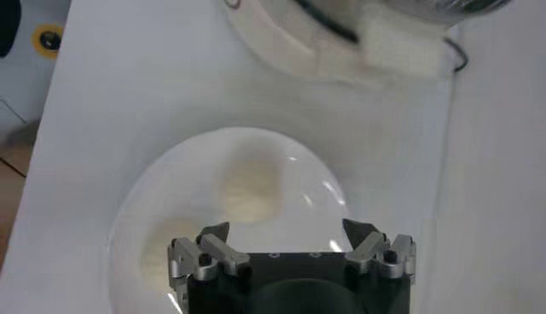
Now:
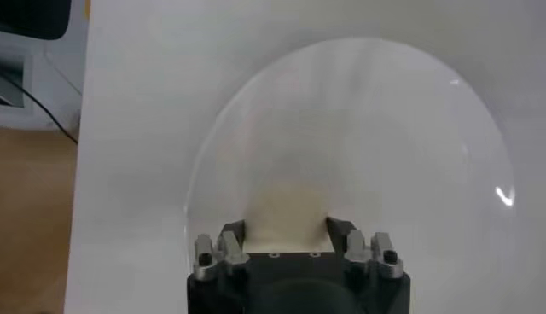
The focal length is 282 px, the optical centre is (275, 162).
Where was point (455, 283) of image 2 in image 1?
hidden
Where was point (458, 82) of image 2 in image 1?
[315, 160]
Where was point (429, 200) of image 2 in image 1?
[294, 238]
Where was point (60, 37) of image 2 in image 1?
[4, 56]
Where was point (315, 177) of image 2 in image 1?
[211, 218]
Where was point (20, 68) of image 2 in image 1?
out of view
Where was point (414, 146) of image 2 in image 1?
[285, 200]
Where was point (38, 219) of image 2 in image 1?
out of view
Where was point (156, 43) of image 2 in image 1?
[100, 115]
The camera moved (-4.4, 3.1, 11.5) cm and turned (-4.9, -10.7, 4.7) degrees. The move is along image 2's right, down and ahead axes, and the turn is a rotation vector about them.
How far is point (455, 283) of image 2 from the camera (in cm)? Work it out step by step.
Same point in image 1: hidden, so can't triangulate
Depth by eye ~ 28.6 cm
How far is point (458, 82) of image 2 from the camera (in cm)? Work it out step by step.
Same point in image 1: (315, 160)
Lens distortion: small
Corrected for the turn = (315, 160) rotated by (4.9, 10.7, -4.7) degrees = (370, 129)
Disparity in x = 370 - 458 = -88 px
Pixels from centre = 370 - 275 = 95 px
Depth = (focal length * move right - pixels from centre * move ahead) / disparity = (282 * (-4.4) - 95 * 11.5) / (-88) = (-1240.8 - 1092.5) / (-88) = -2333.3 / (-88) = 26.5 cm
